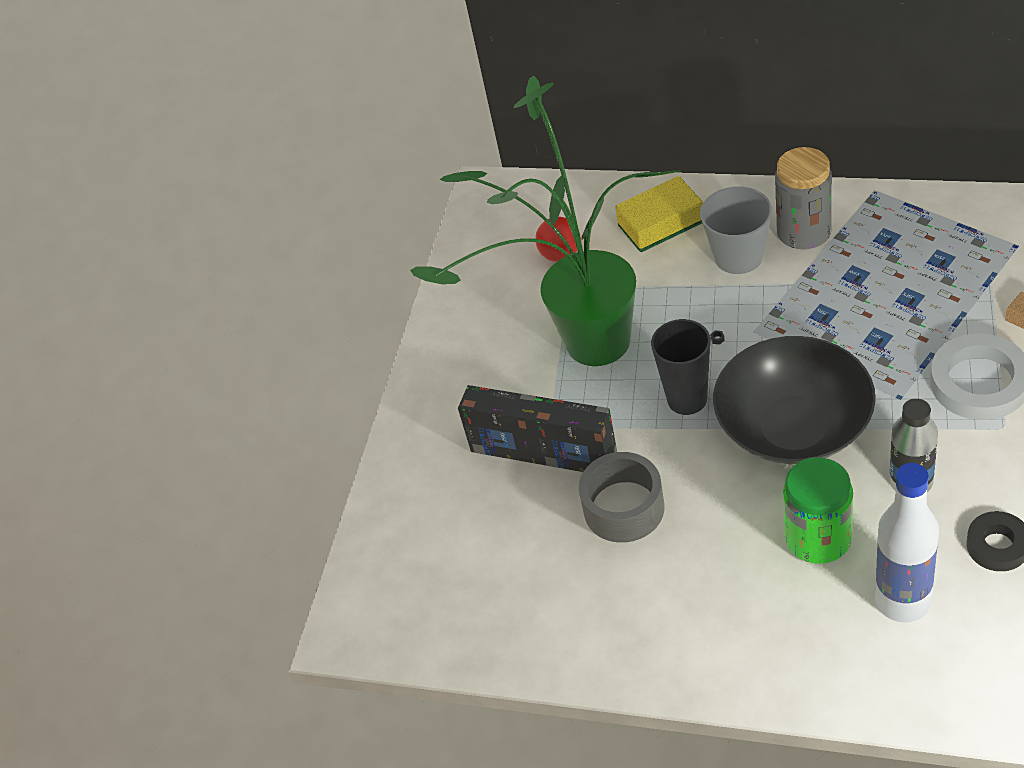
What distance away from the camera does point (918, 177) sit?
7.493ft

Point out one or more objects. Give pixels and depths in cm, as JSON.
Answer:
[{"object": "jar", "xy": [803, 198], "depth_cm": 190.4}, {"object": "bowl", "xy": [794, 399], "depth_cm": 182.4}]

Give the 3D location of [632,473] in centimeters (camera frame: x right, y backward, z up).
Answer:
(14.3, -177.4, -10.6)

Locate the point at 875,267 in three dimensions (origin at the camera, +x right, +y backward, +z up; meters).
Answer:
(0.471, -1.942, 0.151)

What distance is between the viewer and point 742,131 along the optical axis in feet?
7.504

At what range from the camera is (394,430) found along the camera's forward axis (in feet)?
6.233

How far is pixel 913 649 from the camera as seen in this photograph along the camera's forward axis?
5.231ft

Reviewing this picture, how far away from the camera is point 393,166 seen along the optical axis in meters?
3.562

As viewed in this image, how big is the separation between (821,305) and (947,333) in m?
0.161

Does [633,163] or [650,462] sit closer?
[650,462]

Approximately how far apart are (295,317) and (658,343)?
1.639 m

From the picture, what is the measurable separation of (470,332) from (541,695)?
54.7 centimetres

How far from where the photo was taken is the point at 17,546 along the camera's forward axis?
301.5 cm

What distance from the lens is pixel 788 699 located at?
1581mm

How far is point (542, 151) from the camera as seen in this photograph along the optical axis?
2410 mm

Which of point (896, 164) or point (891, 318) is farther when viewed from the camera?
point (896, 164)

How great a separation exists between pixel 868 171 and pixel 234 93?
2.036 meters
